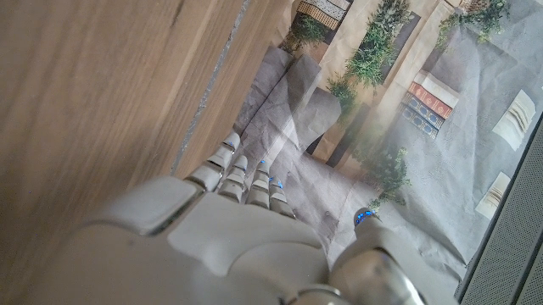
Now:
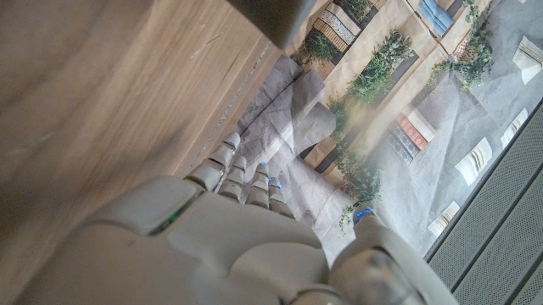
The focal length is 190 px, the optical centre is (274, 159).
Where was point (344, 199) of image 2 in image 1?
[367, 192]
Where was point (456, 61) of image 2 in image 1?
[465, 13]
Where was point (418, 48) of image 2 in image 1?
[418, 8]
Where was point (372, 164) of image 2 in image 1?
[391, 145]
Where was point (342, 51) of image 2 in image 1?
[333, 28]
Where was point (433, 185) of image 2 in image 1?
[470, 158]
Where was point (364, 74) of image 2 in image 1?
[363, 48]
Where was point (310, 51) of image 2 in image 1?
[298, 36]
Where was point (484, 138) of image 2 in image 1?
[522, 91]
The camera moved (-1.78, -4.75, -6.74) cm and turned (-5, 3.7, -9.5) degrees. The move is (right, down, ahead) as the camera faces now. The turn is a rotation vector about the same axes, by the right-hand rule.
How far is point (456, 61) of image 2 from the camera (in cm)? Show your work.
In image 1: (465, 13)
Lens distortion: small, but non-square pixels can throw off triangulation
Depth ≈ 60.1 cm
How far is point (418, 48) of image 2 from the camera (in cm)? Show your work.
In image 1: (418, 8)
Lens distortion: small, but non-square pixels can throw off triangulation
Depth ≈ 58.9 cm
